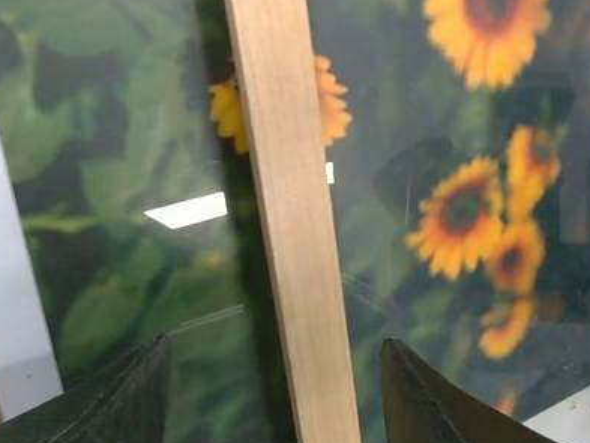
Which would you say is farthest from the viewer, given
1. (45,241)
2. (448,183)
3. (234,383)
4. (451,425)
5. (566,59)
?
(566,59)

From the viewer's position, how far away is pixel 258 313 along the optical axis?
184 millimetres

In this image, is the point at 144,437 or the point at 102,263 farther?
the point at 102,263

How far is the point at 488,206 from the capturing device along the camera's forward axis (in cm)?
22.6

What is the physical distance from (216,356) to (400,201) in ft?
0.266

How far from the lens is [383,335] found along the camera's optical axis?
210 millimetres

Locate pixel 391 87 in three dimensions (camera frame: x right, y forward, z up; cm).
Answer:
(3.1, 19.5, 4.3)

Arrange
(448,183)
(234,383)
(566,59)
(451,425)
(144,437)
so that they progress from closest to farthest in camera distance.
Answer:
(451,425), (144,437), (234,383), (448,183), (566,59)

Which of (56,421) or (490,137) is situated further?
(490,137)

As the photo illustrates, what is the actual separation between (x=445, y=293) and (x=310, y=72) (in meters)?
0.100

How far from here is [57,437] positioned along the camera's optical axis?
8.3cm

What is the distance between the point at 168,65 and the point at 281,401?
0.111 metres

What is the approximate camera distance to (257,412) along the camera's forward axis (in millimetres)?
189

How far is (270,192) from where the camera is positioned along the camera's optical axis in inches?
6.61

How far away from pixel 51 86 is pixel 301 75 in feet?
0.215

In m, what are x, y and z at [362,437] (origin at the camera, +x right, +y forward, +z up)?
(0.025, 0.213, -0.081)

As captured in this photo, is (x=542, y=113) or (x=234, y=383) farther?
(x=542, y=113)

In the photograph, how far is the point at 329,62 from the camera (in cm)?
18.3

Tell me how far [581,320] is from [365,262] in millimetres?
132

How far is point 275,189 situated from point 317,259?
0.026 meters

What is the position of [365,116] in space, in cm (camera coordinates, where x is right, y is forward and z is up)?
(2.3, 19.2, 3.3)

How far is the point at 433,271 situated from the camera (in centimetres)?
21.7

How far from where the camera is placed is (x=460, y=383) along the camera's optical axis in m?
0.234
